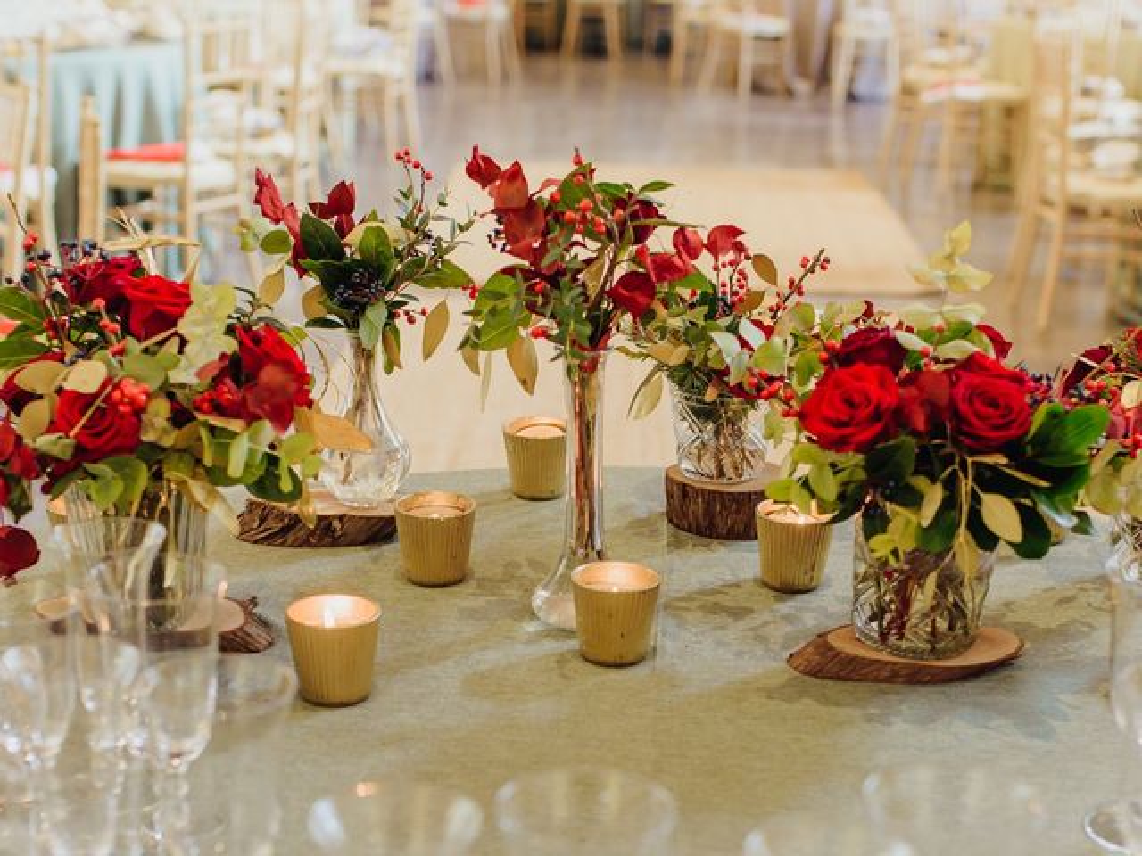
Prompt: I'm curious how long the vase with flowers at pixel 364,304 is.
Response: 24 cm

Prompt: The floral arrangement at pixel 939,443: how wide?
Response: 19 cm

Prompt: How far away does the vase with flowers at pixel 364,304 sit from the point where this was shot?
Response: 185 cm

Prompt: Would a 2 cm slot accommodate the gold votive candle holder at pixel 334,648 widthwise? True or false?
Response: False

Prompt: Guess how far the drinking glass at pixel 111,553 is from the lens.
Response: 144 cm

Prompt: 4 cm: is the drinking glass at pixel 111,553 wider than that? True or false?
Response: True

